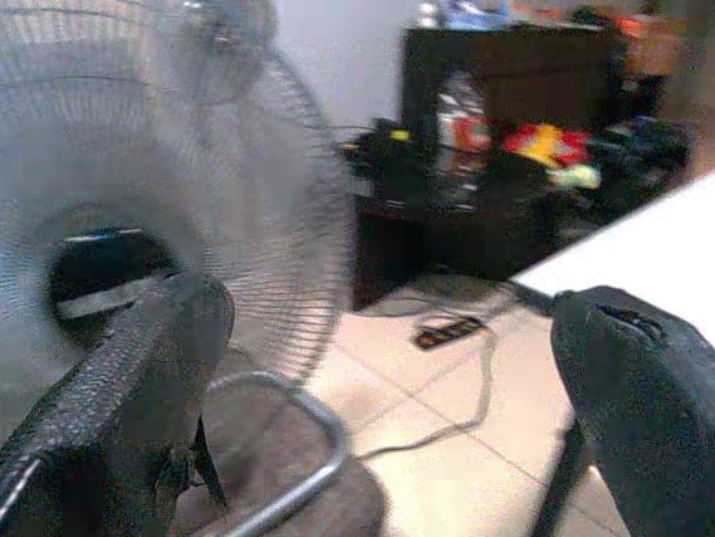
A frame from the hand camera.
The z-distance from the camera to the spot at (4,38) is 27.5 centimetres.
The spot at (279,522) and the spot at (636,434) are 52.3 centimetres apart.
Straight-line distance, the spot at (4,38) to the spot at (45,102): 3.7 centimetres.
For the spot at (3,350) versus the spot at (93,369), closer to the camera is the spot at (93,369).
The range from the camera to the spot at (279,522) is 52.5 centimetres.
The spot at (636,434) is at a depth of 7.5 centimetres.
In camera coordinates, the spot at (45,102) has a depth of 29.0 centimetres.
